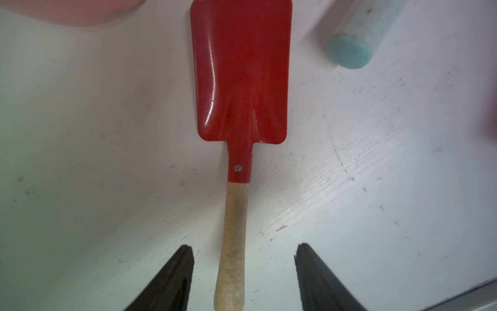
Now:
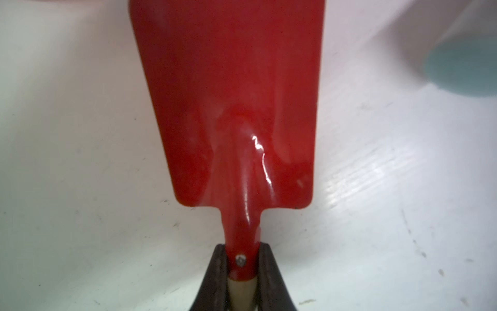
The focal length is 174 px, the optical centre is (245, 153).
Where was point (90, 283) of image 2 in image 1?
[114, 244]
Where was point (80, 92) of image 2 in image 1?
[105, 89]
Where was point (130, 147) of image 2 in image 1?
[145, 127]
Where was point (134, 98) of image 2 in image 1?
[147, 90]
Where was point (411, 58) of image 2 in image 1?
[326, 50]
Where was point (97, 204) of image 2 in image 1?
[119, 175]
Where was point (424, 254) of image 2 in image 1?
[352, 179]
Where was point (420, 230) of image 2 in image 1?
[347, 162]
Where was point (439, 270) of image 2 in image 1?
[363, 188]
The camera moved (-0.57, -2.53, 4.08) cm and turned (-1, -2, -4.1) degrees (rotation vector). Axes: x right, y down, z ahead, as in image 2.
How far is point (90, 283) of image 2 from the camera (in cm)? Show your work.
Match in image 1: (114, 244)
Lens distortion: small, but non-square pixels can throw off triangulation
Depth: about 14.2 cm
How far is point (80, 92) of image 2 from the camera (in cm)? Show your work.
Match in image 1: (105, 89)
Lens distortion: small
Corrected for the turn = (105, 89) rotated by (1, 2, 4.1) degrees = (119, 78)
Shift in x = 119 - 80 = 39 px
Pixels from centre = 119 - 245 = -126 px
Depth = (focal length * move right - pixels from centre * move ahead) / shift = (174 * (-0.57) - (-126) * 4.08) / 39 = (-99.18 - (-514.08)) / 39 = 414.9 / 39 = 10.6 cm
